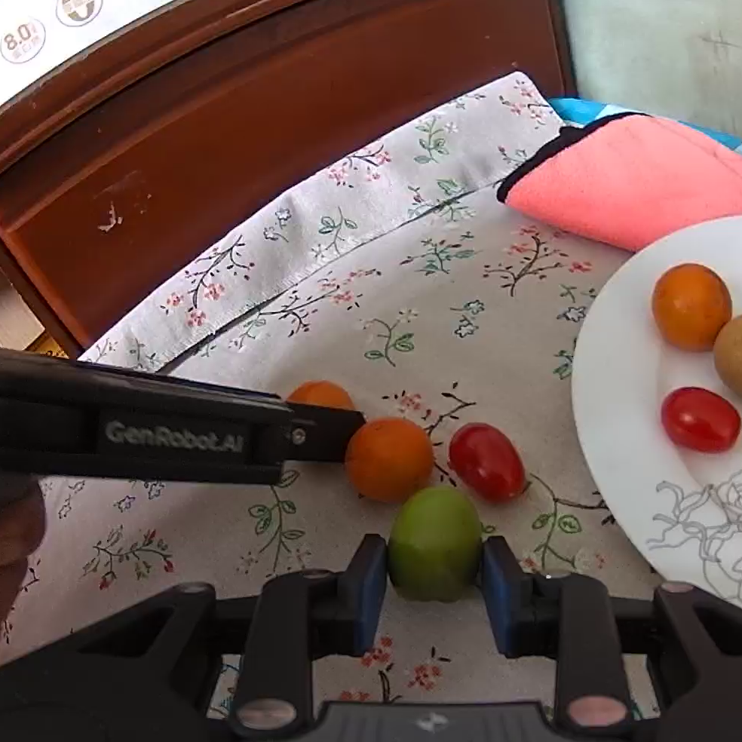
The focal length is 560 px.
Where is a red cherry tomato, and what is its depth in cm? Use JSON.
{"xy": [485, 462], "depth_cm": 18.0}
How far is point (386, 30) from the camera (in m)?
0.307
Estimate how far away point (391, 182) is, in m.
0.327
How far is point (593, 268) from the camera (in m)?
0.252
